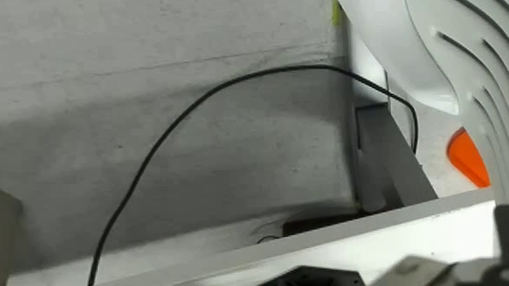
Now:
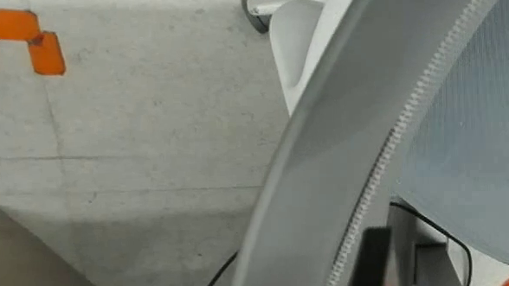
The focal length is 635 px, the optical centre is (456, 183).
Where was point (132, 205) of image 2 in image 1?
[28, 101]
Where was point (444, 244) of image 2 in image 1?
[385, 104]
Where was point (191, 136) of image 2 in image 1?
[77, 14]
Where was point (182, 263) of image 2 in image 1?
[102, 158]
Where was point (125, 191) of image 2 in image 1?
[15, 87]
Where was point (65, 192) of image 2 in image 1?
out of view
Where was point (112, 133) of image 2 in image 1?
out of view
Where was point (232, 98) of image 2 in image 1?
out of view
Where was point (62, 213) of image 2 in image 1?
out of view
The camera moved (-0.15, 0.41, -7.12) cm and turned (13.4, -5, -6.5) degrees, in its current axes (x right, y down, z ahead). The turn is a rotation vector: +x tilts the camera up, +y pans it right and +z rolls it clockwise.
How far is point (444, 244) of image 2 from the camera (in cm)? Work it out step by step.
Match in image 1: (385, 104)
Lens distortion: small
Corrected for the turn = (385, 104) rotated by (-13.4, 5, 6.5) degrees = (442, 249)
Shift in y = 249 − 244 = 5 px, too small to triangulate
Depth ≈ 132.7 cm
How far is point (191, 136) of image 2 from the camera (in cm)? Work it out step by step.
Match in image 1: (77, 14)
Lens distortion: small
Corrected for the turn = (77, 14) rotated by (-13.4, 5, 6.5) degrees = (173, 135)
Shift in x = 173 − 191 = -18 px
Pixels from centre = 173 − 456 = -283 px
Depth = (focal length × move right − pixels from centre × move ahead) ÷ shift = (635 × (-0.15) − (-283) × (-7.12)) ÷ (-18) = (-95.25 − 2014.96) ÷ (-18) = -2110.21 ÷ (-18) = 117.2 cm
